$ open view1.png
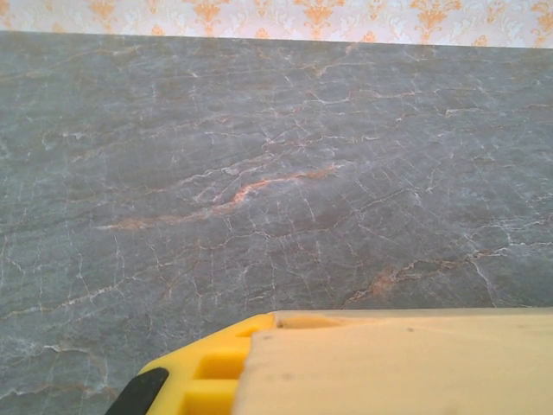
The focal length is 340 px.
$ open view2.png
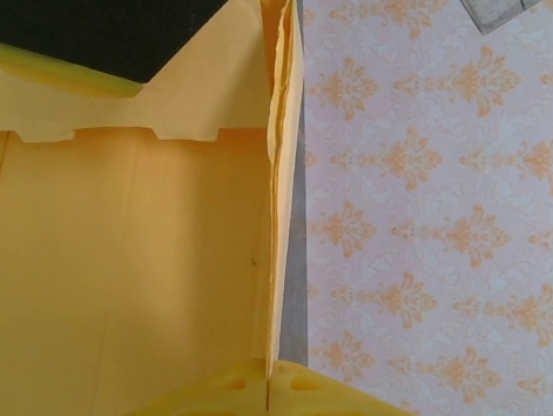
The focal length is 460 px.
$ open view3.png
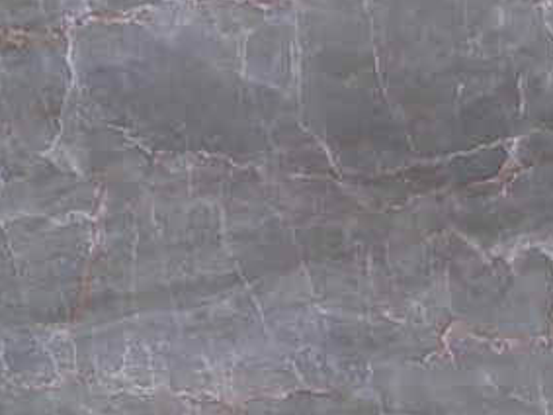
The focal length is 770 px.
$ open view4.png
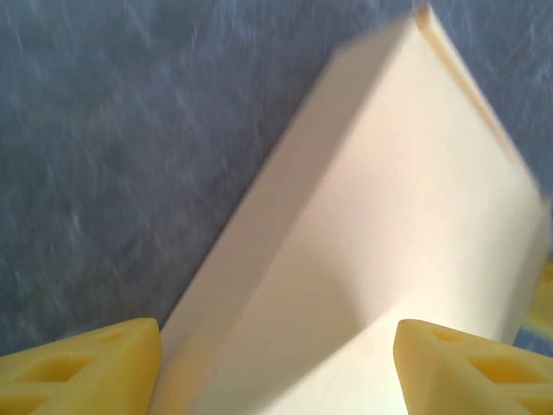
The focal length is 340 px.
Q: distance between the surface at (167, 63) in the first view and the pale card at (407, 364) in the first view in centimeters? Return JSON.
{"answer_cm": 40.3}
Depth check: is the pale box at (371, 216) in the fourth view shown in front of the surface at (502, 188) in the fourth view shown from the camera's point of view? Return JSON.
{"answer": true}
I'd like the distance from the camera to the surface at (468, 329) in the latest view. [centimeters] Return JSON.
{"answer_cm": 13.1}
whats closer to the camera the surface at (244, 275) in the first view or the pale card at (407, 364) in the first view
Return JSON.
{"answer": "pale card at (407, 364) in the first view"}
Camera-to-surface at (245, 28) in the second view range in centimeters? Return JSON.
{"answer_cm": 11.2}
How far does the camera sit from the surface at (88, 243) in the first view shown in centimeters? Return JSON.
{"answer_cm": 21.9}
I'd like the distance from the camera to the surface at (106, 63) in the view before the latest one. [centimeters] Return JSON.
{"answer_cm": 24.0}
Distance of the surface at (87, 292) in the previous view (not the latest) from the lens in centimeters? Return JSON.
{"answer_cm": 22.6}
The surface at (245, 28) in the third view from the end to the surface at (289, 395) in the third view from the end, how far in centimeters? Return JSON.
{"answer_cm": 8.4}
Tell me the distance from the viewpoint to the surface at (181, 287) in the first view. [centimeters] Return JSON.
{"answer_cm": 19.7}
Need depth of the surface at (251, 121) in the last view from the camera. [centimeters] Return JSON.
{"answer_cm": 12.3}
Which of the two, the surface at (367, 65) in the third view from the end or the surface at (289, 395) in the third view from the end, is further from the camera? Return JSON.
{"answer": "surface at (367, 65) in the third view from the end"}
